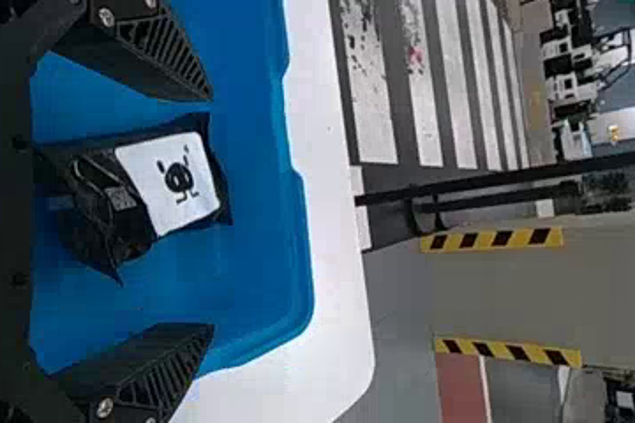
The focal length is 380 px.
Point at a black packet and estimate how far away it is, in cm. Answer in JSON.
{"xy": [99, 210], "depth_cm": 19.5}
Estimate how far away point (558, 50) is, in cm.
730.0
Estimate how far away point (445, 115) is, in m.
3.044
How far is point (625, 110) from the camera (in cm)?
691.7
